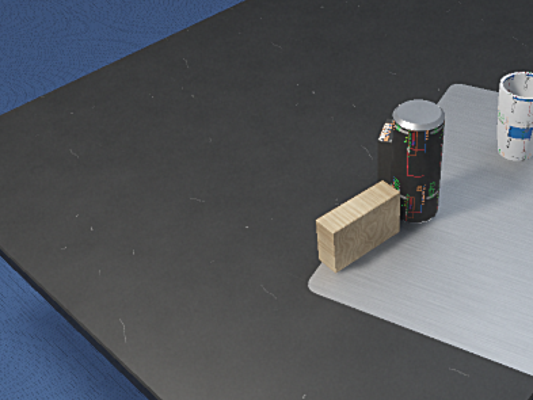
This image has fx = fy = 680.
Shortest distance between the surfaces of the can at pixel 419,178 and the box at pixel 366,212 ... 1.2 centimetres
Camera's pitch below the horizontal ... 40 deg
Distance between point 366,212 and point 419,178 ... 7.0 centimetres
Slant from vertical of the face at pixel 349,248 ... 0 deg
